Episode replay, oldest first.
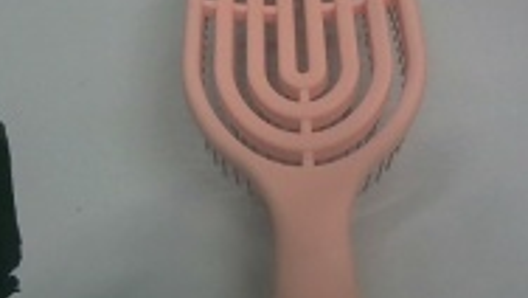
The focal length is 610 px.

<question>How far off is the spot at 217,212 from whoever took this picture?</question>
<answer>19.6 centimeters</answer>
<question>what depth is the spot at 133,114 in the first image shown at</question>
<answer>21.8 centimeters</answer>
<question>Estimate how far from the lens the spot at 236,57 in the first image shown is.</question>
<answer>19.5 centimeters</answer>
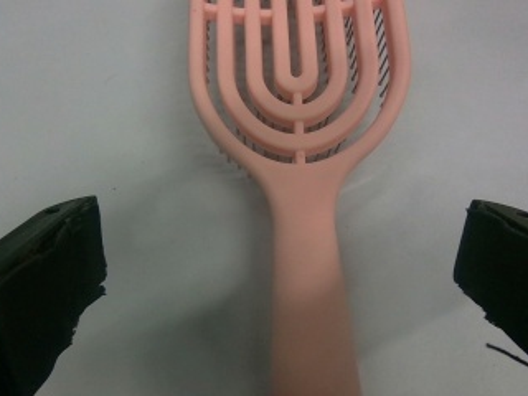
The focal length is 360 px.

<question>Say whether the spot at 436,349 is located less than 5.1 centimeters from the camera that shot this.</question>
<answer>no</answer>
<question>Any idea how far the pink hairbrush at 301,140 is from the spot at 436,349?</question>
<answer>8.6 centimeters</answer>
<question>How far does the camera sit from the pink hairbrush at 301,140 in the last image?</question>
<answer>11.9 centimeters</answer>
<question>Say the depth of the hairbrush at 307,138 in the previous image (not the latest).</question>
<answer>17.5 centimeters</answer>
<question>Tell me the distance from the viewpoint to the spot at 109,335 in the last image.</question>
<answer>13.0 centimeters</answer>
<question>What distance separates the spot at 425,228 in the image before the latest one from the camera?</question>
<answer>18.8 centimeters</answer>
